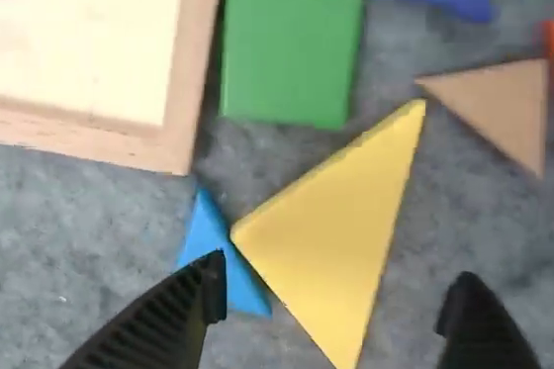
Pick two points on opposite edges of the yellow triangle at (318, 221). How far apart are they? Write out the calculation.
Real size ≈ 4.2 cm
Edge pixels: (259, 205), (391, 241)
Size in the image = √((391 − 259)² + (241 − 205)²) = 137 px
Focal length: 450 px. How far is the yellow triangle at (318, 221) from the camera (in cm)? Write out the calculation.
Distance = focal length × real size ÷ size in the image = 450 × 4.2 ÷ 137 = 13.8 cm
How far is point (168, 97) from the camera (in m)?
0.124
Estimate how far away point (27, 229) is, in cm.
14.4
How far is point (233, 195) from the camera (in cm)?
14.1
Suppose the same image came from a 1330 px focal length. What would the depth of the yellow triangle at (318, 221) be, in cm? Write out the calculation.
Distance = focal length × real size ÷ size in the image = 1330 × 4.2 ÷ 137 = 40.8 cm
